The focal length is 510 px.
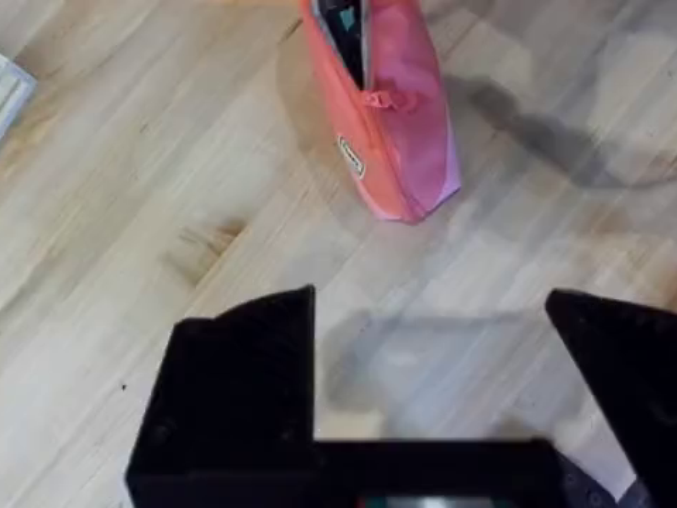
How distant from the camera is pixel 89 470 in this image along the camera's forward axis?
432 millimetres

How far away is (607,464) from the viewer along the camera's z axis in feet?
1.264

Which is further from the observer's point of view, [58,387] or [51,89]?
[51,89]

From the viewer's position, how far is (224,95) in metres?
0.484

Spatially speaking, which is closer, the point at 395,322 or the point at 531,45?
the point at 395,322

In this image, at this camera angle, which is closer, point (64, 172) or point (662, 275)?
point (662, 275)

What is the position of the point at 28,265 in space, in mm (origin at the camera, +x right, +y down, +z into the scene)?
(-295, 11, 477)

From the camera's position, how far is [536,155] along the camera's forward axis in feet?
1.428

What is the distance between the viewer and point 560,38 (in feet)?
1.482

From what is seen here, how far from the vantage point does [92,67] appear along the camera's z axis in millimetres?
510

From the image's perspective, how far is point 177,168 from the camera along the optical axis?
0.476 meters

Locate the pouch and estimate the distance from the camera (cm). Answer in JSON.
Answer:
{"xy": [398, 120], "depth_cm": 37.8}

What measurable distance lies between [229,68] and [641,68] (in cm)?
35.9

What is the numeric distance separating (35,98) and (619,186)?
1.808 feet

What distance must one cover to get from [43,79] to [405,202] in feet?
1.309

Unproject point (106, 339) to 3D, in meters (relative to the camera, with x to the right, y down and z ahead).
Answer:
(-0.209, 0.077, 0.453)

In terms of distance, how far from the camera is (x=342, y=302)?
43.3cm

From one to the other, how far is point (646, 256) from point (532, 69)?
0.180m
